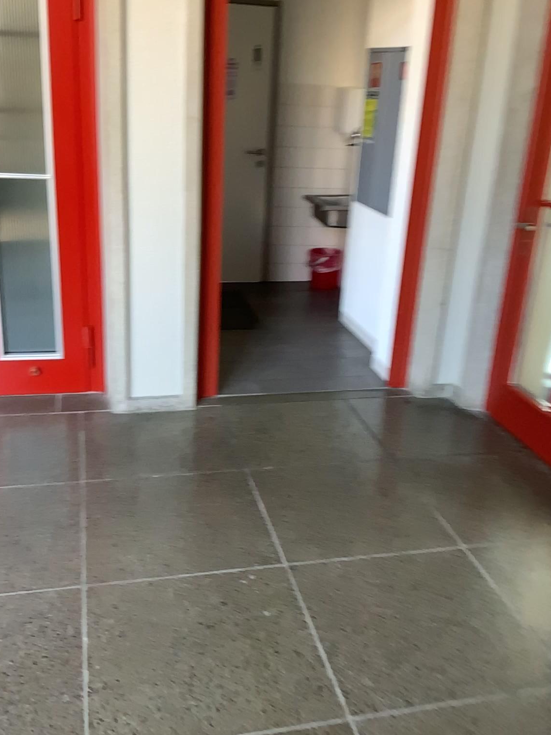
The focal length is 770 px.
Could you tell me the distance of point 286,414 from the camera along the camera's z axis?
12.5 ft

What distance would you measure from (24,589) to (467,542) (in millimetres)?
1555

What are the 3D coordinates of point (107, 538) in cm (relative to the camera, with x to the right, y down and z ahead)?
(-59, 61, 274)

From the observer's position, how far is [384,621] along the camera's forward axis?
2.40m

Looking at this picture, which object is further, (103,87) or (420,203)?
(420,203)

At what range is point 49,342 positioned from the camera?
4161mm

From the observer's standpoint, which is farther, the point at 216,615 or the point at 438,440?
the point at 438,440

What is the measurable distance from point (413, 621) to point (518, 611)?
36 centimetres

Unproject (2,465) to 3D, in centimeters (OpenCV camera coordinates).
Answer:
(-112, 40, 319)

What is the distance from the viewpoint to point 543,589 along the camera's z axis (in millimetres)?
2595

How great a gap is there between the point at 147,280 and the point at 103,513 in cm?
118

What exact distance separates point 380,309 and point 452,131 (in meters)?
1.11

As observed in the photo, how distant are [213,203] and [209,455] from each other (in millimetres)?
1160

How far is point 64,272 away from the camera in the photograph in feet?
12.3

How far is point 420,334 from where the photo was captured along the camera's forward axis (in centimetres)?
410

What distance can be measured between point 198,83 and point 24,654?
237cm

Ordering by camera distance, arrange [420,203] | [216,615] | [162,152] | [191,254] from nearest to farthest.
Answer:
[216,615]
[162,152]
[191,254]
[420,203]

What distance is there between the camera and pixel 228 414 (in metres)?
3.77

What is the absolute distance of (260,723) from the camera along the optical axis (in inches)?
79.0

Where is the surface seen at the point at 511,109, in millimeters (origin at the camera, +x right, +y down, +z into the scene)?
(1078, -1179, 3527)

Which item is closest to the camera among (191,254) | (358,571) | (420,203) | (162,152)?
(358,571)

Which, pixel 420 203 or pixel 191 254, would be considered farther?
pixel 420 203

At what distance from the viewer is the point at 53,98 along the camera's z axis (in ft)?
11.4
